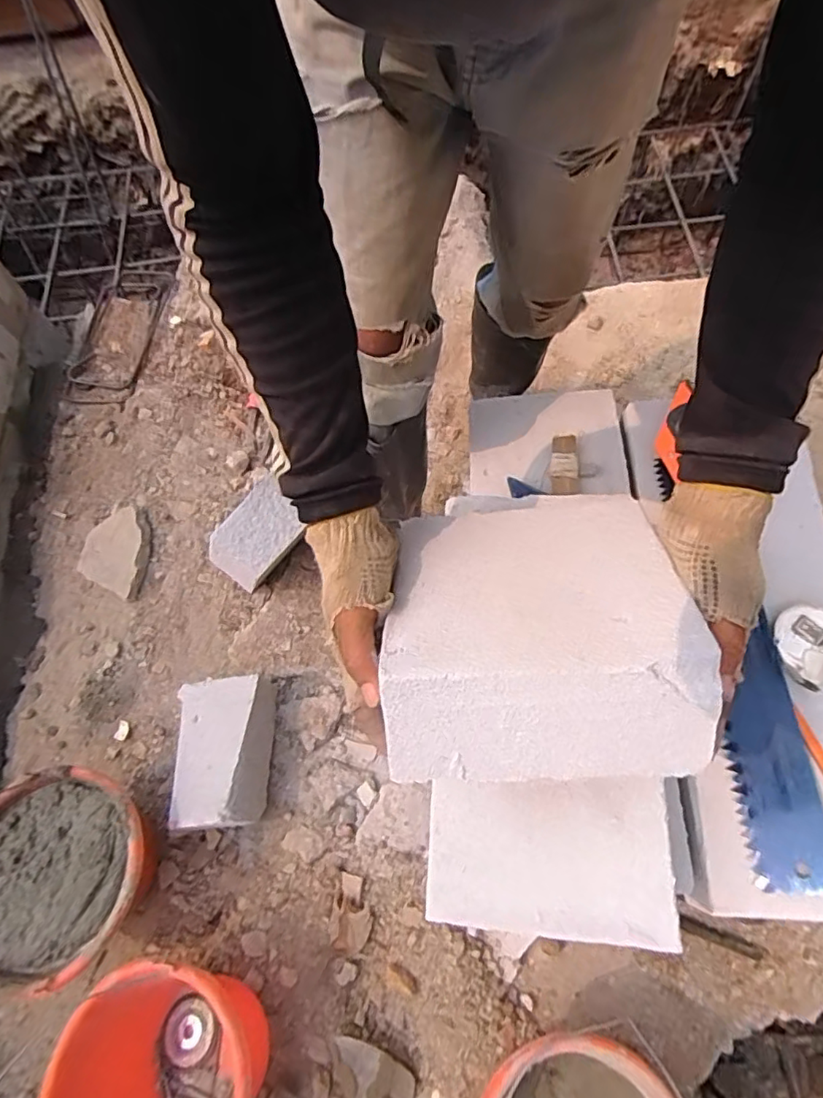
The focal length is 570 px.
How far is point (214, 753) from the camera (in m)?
0.792
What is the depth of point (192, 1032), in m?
0.754
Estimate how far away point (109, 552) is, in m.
1.030
